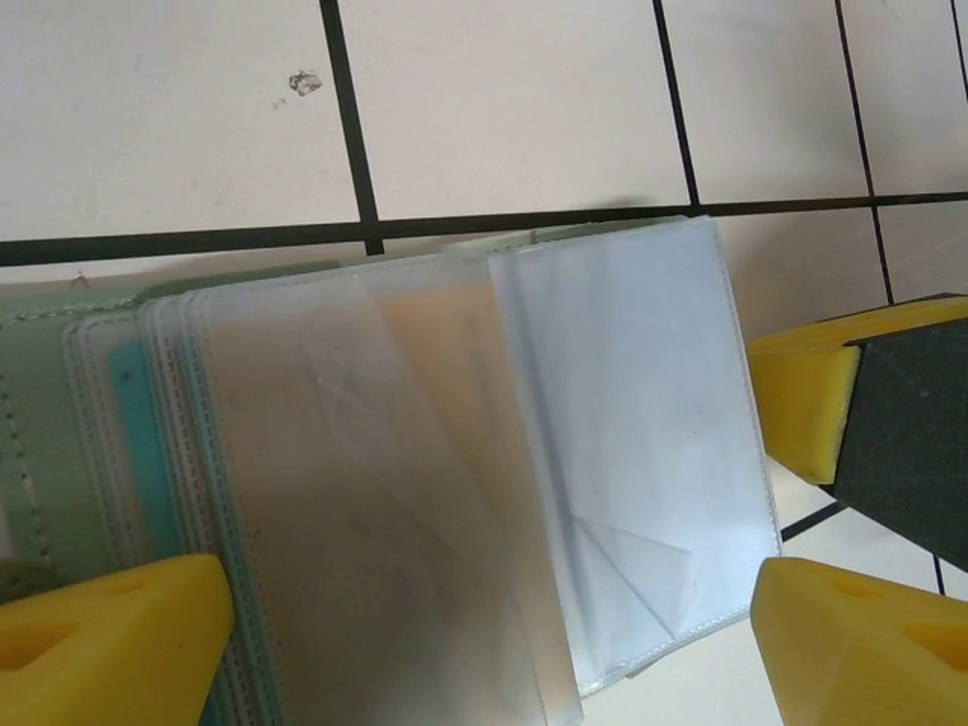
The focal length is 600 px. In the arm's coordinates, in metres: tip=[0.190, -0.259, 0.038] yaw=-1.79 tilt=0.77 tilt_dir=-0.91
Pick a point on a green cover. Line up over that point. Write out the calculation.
Green cover: at (29, 452)
Spot straight below the gripper: (442, 565)
Offset right in the picture ≈ -0.063 m
Offset up in the picture ≈ 0.021 m
Picture right, in the arm's axes = (cos(yaw), sin(yaw)) = (cos(-1.79), sin(-1.79)) = (-0.217, -0.976)
Picture up, in the arm's axes = (-sin(yaw), cos(yaw)) = (0.976, -0.217)
Move = offset right × picture right + offset up × picture up = -0.063 × (-0.217, -0.976) + 0.021 × (0.976, -0.217) = (0.034, 0.057) m
Goal = tip + move = (0.190, -0.259) + (0.034, 0.057) = (0.224, -0.202) m
Distance to move = √(0.034² + 0.057²) = 0.066 m
Already lined up (within 0.02 m)? 0.066 ≥ 0.02, so no
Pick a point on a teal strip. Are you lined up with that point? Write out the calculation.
Teal strip: at (133, 410)
Spot straight below the gripper: (442, 565)
Offset right in the picture ≈ -0.050 m
Offset up in the picture ≈ 0.028 m
Picture right, in the arm's axes = (cos(yaw), sin(yaw)) = (cos(-1.79), sin(-1.79)) = (-0.217, -0.976)
Picture up, in the arm's axes = (-sin(yaw), cos(yaw)) = (0.976, -0.217)
Move = offset right × picture right + offset up × picture up = -0.050 × (-0.217, -0.976) + 0.028 × (0.976, -0.217) = (0.038, 0.043) m
Goal = tip + move = (0.190, -0.259) + (0.038, 0.043) = (0.228, -0.216) m
Distance to move = √(0.038² + 0.043²) = 0.057 m
Lined up (within 0.02 m)? 0.057 ≥ 0.02, so no
